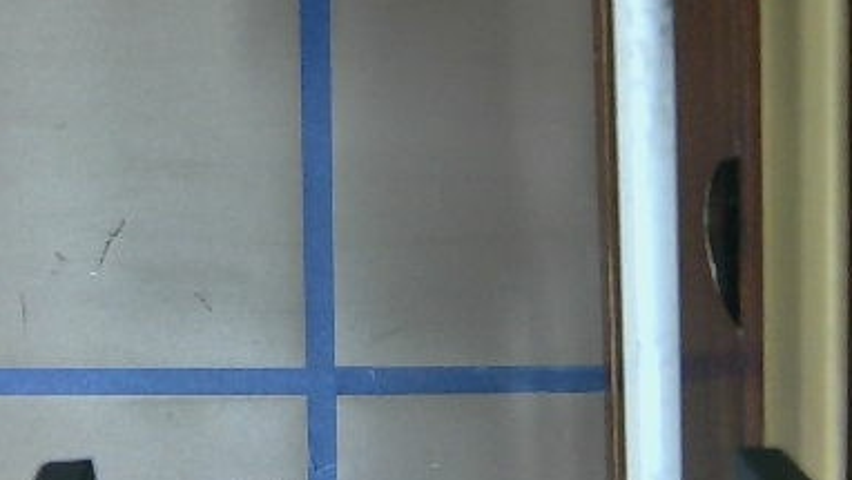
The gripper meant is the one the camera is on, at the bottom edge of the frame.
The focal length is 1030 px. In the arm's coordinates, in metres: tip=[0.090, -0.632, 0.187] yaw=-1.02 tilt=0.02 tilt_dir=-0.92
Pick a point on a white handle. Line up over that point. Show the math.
White handle: at (639, 235)
Going straight down, the gripper lands at: (354, 214)
Gap right in the image ~ 0.047 m
Gap up in the image ~ 0.030 m (measured in the arm's xy plane; from this camera angle, the point appears below the landing spot)
Image right, in the arm's axes = (cos(yaw), sin(yaw)) = (cos(-1.02), sin(-1.02)) = (0.523, -0.852)
Image up, in the arm's axes = (-sin(yaw), cos(yaw)) = (0.852, 0.523)
Move = gap right * image right + gap up * image up = 0.047 * (0.523, -0.852) + 0.030 * (0.852, 0.523) = (0.050, -0.024) m
Target = tip + move = (0.090, -0.632) + (0.050, -0.024) = (0.140, -0.656) m
Distance to move = sqrt(0.050**2 + (-0.024)**2) = 0.055 m
Lined up before moving (within 0.02 m)? 0.055 >= 0.02, so no
